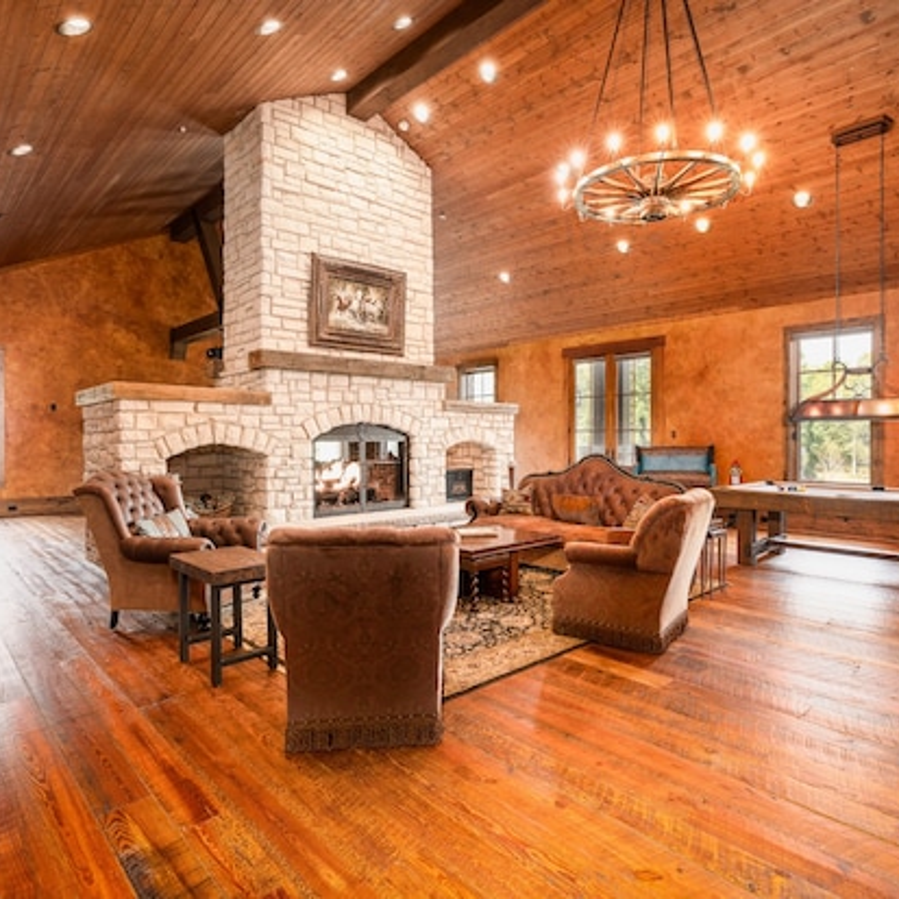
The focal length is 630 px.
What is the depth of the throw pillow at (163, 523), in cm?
421.5
